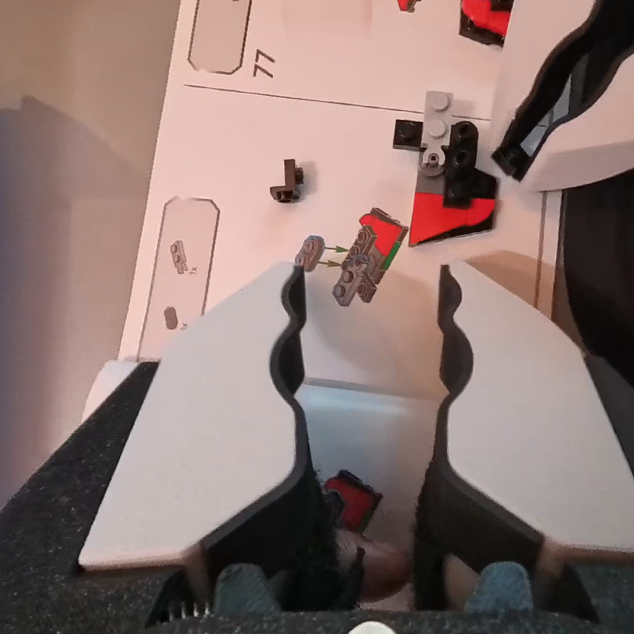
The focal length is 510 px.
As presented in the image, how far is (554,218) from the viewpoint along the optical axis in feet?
0.49

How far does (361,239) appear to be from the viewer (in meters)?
0.15

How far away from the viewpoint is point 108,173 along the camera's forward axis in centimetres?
16.5

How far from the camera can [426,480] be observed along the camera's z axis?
14.4 centimetres

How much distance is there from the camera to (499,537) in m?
0.07

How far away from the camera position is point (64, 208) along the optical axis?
0.17m

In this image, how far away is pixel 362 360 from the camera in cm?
15.2

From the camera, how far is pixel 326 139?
15.8cm

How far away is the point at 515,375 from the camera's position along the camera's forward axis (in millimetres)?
86
